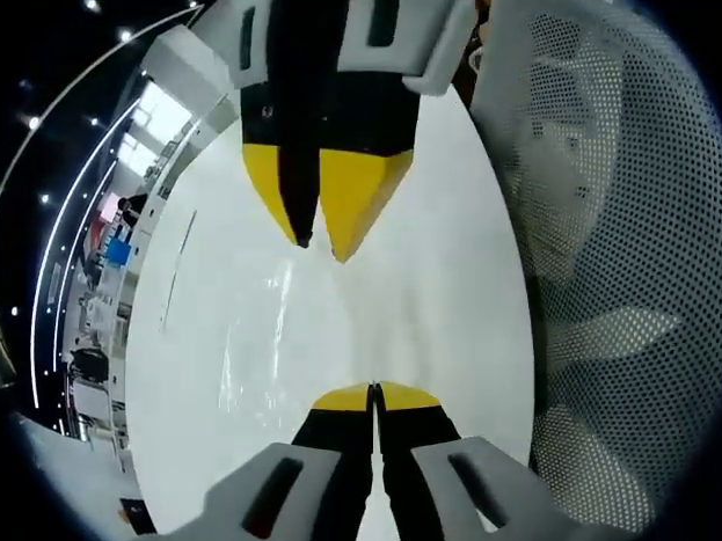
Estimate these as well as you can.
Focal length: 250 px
Operator: Guess how far the white table at (458, 280) is from the lens. Reply in plain English.
Robot: Close to 16.6 centimeters.
Operator: Along the viewing direction, how far away is point (233, 306)? Reply in plain English.
Robot: It's about 28.5 centimeters away.
Operator: Looking at this photo, what's the depth of point (231, 379)? Reply in plain English.
Robot: Estimated at 24.3 centimeters.
Operator: Estimate how far from the lens point (236, 396) is. Reply in plain English.
Robot: I'd estimate 23.0 centimeters.
